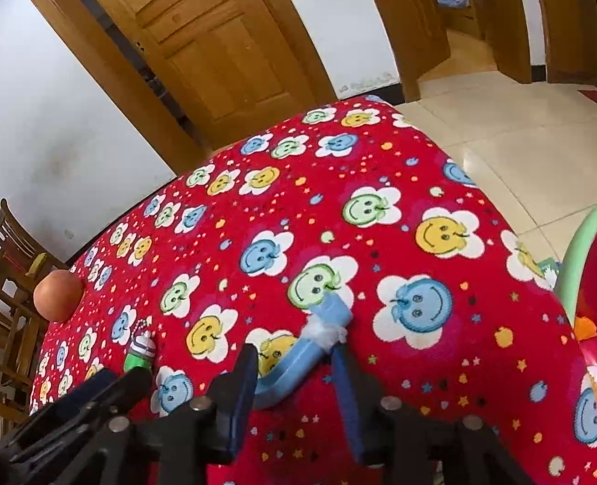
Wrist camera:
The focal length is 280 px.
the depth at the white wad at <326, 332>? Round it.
0.11 m
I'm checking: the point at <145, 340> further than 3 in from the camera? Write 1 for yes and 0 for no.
1
